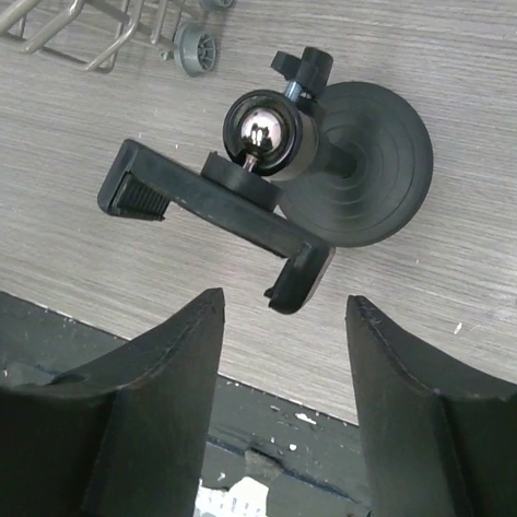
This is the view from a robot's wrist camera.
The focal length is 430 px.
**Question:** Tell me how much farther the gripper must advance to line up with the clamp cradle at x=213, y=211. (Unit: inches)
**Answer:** about 0.3 in

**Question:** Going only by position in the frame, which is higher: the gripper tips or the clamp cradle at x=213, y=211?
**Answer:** the clamp cradle at x=213, y=211

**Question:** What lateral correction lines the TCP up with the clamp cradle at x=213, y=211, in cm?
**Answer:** left: 2.0 cm

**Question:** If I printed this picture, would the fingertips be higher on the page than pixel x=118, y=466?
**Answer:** yes

